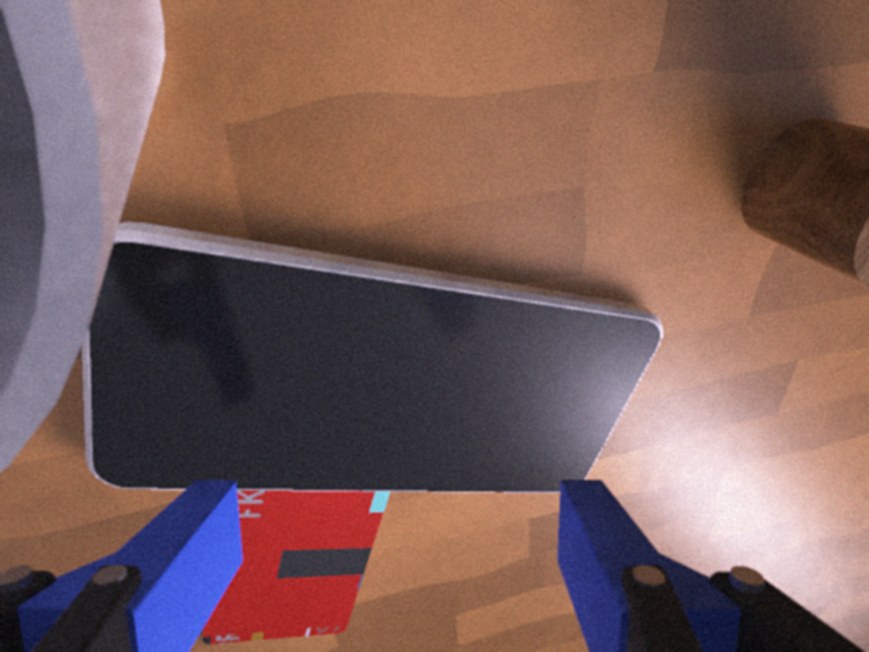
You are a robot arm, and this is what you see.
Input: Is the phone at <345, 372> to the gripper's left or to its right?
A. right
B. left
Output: B
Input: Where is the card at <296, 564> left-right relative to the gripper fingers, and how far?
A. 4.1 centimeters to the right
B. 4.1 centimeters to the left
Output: B
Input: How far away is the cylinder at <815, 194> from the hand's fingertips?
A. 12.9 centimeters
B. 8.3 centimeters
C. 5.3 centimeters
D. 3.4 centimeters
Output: A
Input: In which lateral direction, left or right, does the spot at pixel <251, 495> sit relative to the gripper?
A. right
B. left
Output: B
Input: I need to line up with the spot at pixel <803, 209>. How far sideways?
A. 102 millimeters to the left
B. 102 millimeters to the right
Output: B
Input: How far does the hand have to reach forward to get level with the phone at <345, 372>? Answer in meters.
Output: 0.025 meters
